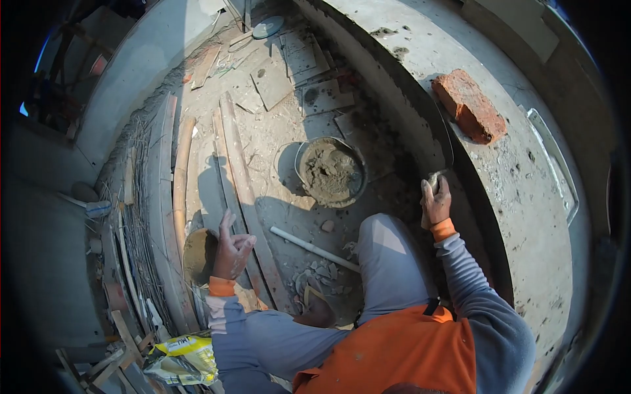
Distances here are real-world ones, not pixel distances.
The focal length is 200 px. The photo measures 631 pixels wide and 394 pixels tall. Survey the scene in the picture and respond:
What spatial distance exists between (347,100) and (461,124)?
62.4 centimetres

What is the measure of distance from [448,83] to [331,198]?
1.646 feet

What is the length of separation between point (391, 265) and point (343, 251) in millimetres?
317

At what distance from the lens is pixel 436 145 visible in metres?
0.479

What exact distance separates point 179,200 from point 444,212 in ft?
4.165

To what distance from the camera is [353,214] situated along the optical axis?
0.797 metres

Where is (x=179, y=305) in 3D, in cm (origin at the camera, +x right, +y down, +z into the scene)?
(-72.8, 57.7, 78.1)

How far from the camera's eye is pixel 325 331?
1.446ft

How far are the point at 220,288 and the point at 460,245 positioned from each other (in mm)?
520

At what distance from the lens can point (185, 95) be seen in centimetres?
144.2

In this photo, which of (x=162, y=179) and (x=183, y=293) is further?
(x=162, y=179)

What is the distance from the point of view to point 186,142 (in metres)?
1.111

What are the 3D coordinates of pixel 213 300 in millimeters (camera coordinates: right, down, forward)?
(-202, 203, 324)

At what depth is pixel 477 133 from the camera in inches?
12.03

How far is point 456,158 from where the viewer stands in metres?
0.391

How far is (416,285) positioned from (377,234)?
0.177 metres

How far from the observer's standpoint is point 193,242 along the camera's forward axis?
0.733 m

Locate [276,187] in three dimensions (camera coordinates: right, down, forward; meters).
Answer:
(-0.181, -0.049, 0.914)

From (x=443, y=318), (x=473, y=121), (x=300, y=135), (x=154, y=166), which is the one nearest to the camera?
(x=473, y=121)

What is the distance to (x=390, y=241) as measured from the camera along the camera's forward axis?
1.627 feet

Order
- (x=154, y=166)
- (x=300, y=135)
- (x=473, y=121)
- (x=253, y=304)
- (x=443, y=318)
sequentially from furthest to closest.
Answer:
(x=154, y=166) > (x=300, y=135) > (x=253, y=304) > (x=443, y=318) > (x=473, y=121)

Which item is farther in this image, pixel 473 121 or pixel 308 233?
pixel 308 233

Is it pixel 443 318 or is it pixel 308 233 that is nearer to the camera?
pixel 443 318
